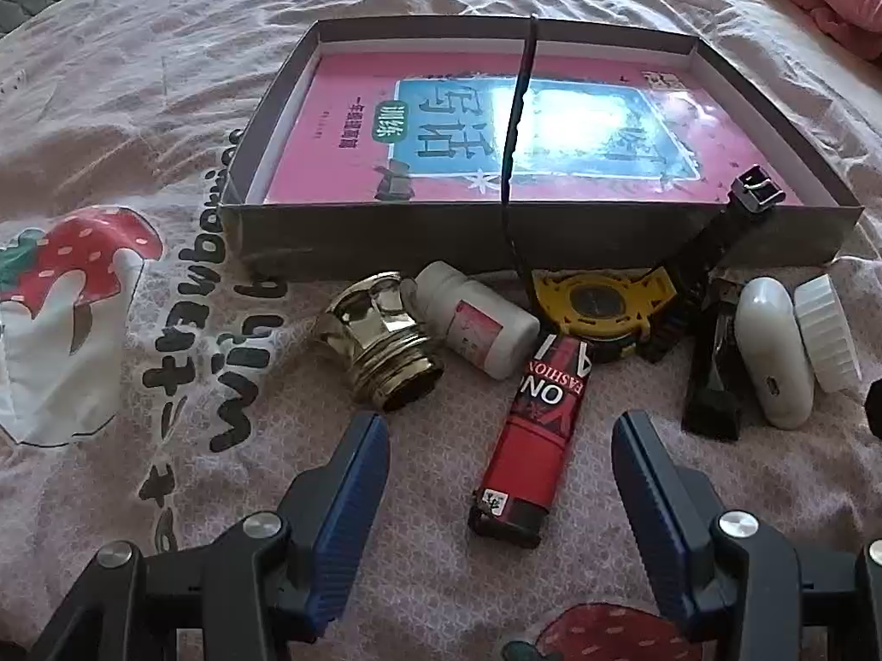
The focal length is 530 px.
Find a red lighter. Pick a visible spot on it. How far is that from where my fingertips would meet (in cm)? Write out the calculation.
Where the fingertips would meet: pixel (503, 426), depth ~ 13.1 cm
Red lighter: pixel (530, 431), depth ~ 16.7 cm
Forward = object depth - fingertip depth = 16.7 - 13.1 = 3.6 cm
Right of the fingertips ~ 0.9 cm
Down from the fingertips ~ 1.2 cm
Straight-line distance = sqrt(forward**2 + right**2 + down**2) = sqrt(3.6**2 + 0.9**2 + 1.2**2) = 3.9 cm
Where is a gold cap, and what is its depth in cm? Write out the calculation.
Pixel: (384, 339)
Edges: (343, 361), (423, 325)
Apparent size = sqrt((423 - 343)**2 + (361 - 325)**2) = 88 px
Physical size ~ 2.8 cm
Distance from the camera = focal length * physical size / apparent size = 530 * 2.8 / 88 = 16.9 cm
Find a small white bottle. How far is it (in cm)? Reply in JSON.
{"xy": [481, 318], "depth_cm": 18.4}
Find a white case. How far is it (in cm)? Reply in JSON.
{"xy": [773, 363], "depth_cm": 17.5}
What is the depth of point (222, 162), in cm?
25.7
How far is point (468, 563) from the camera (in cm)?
14.6
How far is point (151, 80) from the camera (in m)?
0.298
